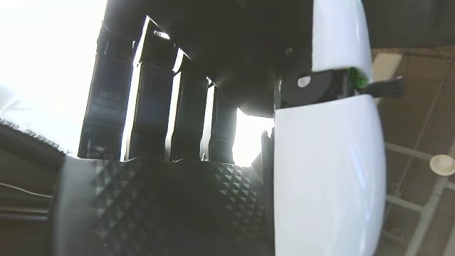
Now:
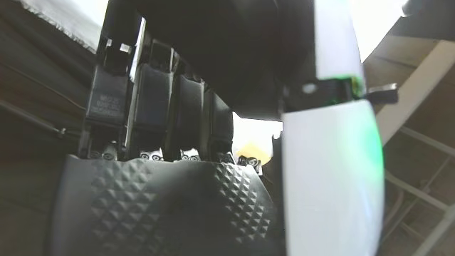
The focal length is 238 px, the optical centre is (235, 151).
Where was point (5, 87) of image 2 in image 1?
out of view
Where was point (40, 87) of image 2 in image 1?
out of view
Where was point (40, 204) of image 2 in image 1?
out of view
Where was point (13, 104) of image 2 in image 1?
out of view
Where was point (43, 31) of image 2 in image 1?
out of view
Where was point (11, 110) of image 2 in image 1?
out of view
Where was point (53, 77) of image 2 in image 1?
out of view
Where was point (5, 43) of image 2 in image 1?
out of view
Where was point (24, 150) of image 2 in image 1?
out of view
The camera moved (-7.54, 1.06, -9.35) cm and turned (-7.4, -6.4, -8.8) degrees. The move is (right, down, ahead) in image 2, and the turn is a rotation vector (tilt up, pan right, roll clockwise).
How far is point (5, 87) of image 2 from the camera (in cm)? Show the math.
Same point in image 1: out of view, so can't triangulate
Estimated depth ≈ 49.5 cm
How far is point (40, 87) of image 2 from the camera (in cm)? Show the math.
Same point in image 1: out of view, so can't triangulate
Estimated depth ≈ 57.9 cm
